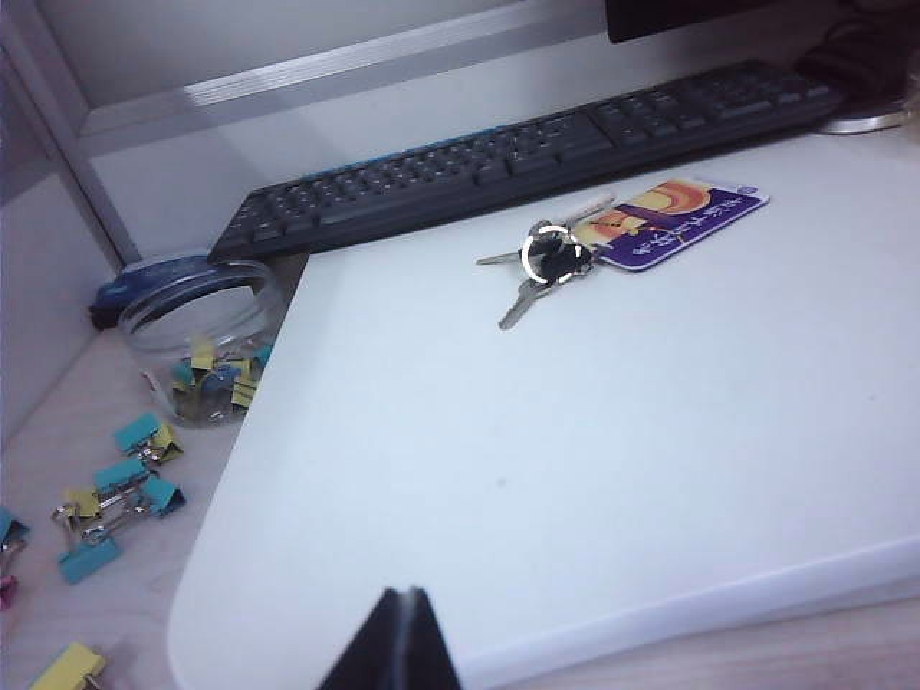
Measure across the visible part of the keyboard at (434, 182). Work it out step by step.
Actual size ≈ 42.7 cm
Edges: (218, 239), (819, 83)
Apparent size = sqrt((819 - 218)^2 + (239 - 83)^2) = 621 px
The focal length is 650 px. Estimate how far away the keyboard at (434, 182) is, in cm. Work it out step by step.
Distance from the camera = focal length * actual size / apparent size = 650 * 42.7 / 621 = 44.7 cm
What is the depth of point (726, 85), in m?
0.48
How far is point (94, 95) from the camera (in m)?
0.56
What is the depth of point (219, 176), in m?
0.58
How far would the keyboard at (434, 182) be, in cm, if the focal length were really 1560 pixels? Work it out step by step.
Distance from the camera = focal length * actual size / apparent size = 1560 * 42.7 / 621 = 107.3 cm
